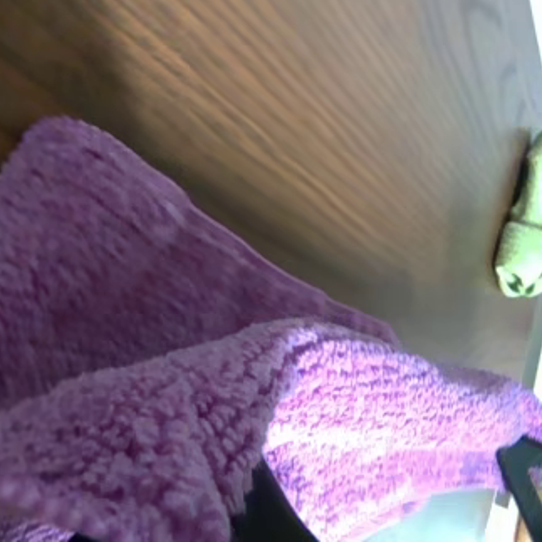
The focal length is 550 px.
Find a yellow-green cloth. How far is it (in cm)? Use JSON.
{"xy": [537, 240], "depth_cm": 51.8}
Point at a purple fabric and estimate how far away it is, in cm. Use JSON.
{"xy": [101, 282], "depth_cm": 12.8}
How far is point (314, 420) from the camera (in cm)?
15.8
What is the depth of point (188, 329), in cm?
15.1
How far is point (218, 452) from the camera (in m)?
0.07
